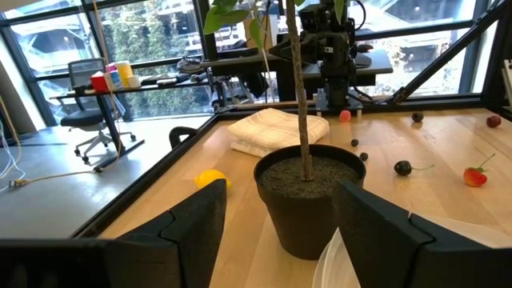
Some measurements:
Q1. What's the fingertip-to-target distance if the target is the red green-stemmed strawberry at (475, 178)? Roughly is fine.
A1. about 40cm

